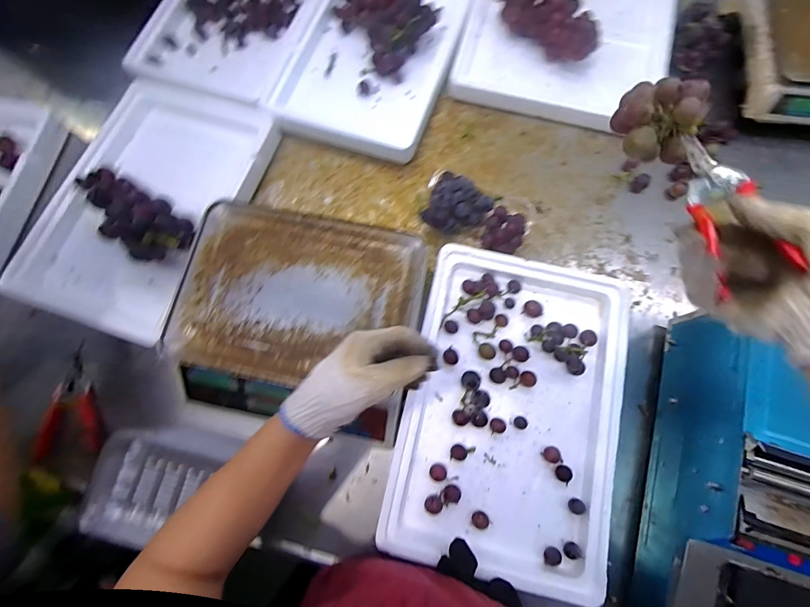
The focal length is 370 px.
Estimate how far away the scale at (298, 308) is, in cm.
54.3
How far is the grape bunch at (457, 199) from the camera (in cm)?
62.0
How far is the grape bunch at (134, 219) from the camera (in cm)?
59.4
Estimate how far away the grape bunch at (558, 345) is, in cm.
56.0
